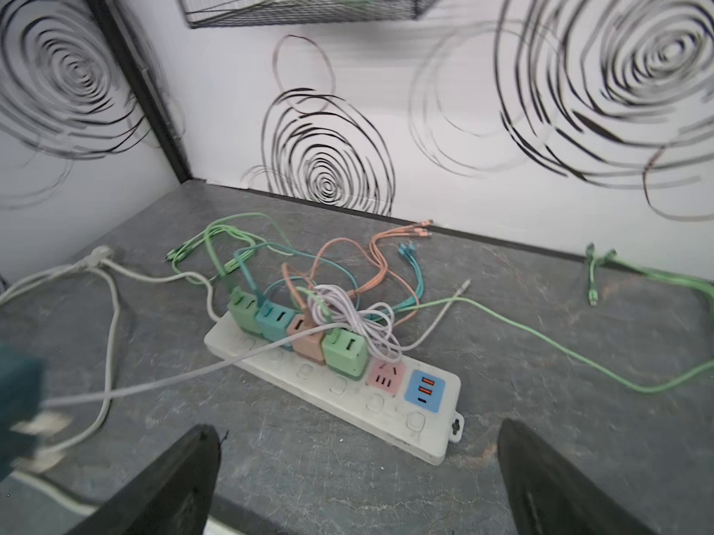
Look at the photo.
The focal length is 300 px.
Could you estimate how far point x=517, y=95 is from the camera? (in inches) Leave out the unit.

15.5

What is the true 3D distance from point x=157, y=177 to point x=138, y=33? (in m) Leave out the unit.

0.283

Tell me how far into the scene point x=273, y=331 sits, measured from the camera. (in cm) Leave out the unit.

32.8

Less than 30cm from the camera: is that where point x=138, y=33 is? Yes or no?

no

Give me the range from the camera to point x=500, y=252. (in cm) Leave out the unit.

46.4

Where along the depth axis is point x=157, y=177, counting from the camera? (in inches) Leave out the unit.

29.7

